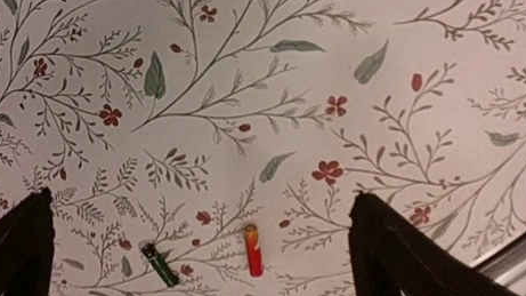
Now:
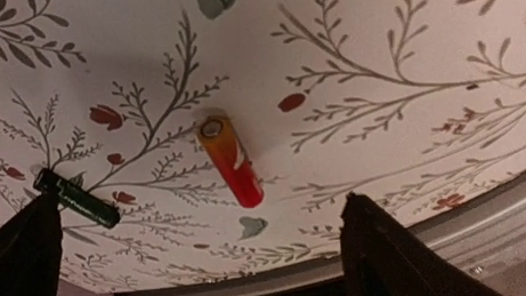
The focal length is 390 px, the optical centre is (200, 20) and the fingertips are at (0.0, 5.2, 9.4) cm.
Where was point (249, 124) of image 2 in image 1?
[265, 232]
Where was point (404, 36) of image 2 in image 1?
[331, 202]
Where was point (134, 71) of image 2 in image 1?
[226, 198]
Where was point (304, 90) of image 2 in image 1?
[290, 219]
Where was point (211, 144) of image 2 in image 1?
[248, 236]
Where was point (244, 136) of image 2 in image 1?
[261, 238]
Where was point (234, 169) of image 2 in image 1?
[254, 249]
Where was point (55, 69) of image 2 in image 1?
[191, 190]
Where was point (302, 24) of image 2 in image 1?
[293, 191]
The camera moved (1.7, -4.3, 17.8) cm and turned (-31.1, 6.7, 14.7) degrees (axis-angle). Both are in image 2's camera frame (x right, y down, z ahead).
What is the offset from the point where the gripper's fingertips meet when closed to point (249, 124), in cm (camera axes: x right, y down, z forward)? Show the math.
In image 1: (265, 232)
Lens distortion: too large to triangulate
Depth ≈ 11.7 cm
Right of the camera = (x - centre x) × depth / focal length = (249 - 200) × 11.7 / 390 = 1.5 cm
Down from the camera = (y - centre y) × depth / focal length = (124 - 20) × 11.7 / 390 = 3.1 cm
Offset = (right, down, depth) - fingertips = (1.5, 3.1, 11.7) - (0.0, 5.2, 9.4) = (1.5, -2.1, 2.3) cm
Between the fingers? no
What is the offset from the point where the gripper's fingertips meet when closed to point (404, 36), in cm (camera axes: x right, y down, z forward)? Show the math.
In image 1: (331, 202)
Lens distortion: too large to triangulate
Depth ≈ 9.0 cm
Right of the camera ≈ 5.2 cm
Down from the camera ≈ 0.4 cm
Offset = (right, down, depth) - fingertips = (5.2, 0.4, 9.0) - (0.0, 5.2, 9.4) = (5.2, -4.8, -0.4) cm
Between the fingers? no
